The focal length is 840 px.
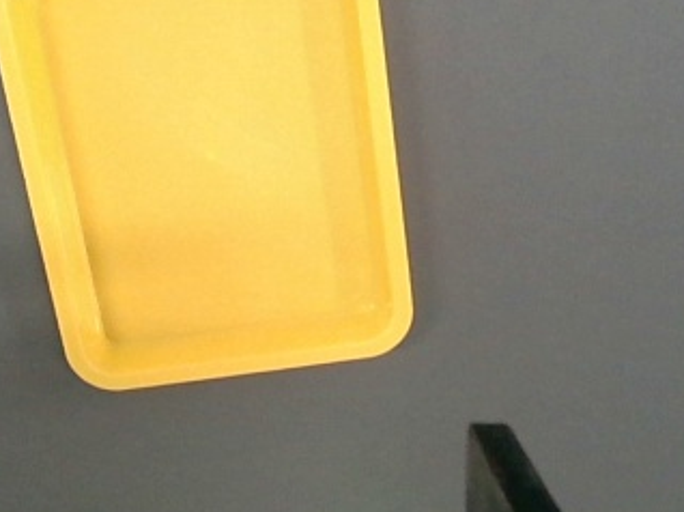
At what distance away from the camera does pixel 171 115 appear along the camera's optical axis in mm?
596

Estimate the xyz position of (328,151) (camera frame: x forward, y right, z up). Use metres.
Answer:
(0.616, -0.011, 0.078)

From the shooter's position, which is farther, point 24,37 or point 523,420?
point 523,420

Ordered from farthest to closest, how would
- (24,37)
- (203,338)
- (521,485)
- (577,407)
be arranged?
(577,407) > (203,338) > (24,37) > (521,485)

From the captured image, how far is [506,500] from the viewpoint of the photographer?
130mm

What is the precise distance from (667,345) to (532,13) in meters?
0.289

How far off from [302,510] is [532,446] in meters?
0.198

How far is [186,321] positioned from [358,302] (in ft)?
0.444

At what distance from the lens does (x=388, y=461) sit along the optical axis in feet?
2.348

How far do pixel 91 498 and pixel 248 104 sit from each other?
0.361 metres

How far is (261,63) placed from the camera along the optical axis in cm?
58.8

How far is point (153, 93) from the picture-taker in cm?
58.9

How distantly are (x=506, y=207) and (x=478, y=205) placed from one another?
0.021 meters

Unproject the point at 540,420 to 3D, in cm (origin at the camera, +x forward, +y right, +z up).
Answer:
(71.3, 15.9, -13.1)

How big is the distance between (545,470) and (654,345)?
137 mm

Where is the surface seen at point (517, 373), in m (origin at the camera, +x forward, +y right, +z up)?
(0.696, 0.138, -0.091)

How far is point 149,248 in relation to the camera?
632mm

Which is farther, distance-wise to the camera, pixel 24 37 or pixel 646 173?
pixel 646 173

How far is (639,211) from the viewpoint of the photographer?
655mm

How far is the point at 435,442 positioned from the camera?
713mm

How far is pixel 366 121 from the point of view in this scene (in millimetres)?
594

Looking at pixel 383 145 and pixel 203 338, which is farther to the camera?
pixel 203 338

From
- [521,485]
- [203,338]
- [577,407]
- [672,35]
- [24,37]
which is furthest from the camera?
[577,407]
